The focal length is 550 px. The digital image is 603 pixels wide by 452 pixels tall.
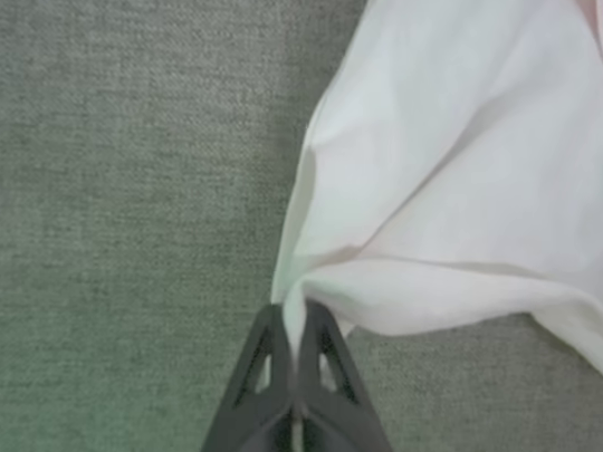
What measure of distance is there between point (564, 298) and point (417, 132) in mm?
60

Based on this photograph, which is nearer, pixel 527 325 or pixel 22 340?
pixel 22 340

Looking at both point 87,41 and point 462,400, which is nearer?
point 87,41

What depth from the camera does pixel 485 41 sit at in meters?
0.131

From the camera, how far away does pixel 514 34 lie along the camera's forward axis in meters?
0.134

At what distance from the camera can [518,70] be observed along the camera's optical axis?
0.135 m

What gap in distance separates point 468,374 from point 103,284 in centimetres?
10.0

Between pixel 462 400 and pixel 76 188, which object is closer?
pixel 76 188

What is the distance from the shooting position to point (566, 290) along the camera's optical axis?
0.461 feet

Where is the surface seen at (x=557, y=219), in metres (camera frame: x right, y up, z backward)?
(0.066, 0.002, -0.139)

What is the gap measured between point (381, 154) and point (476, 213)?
2.8cm

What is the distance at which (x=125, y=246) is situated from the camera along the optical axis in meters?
0.125

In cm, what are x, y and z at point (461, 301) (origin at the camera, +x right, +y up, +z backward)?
(3.9, -1.9, -13.3)

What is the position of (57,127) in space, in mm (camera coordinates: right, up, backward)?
(-55, 22, -123)

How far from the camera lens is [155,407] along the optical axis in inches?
4.99

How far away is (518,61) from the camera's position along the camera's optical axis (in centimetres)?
13.5

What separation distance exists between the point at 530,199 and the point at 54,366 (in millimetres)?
121

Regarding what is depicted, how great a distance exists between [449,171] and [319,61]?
4.1 cm

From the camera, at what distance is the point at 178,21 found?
12.7 centimetres

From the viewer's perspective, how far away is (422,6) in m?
0.127
